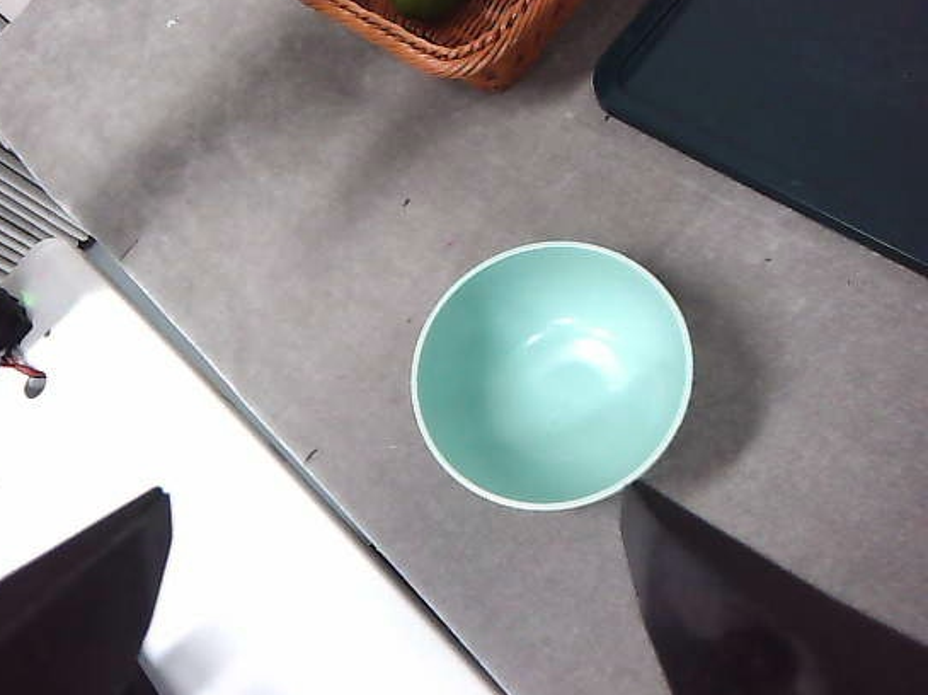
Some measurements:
### Which vertical rule-of-thirds line is the dark tray seen at (x=775, y=62) farther from: right or left?
Left.

### If the image were rotated 180 degrees, which side would the dark tray seen at (x=775, y=62) be on, left or right?
Left.

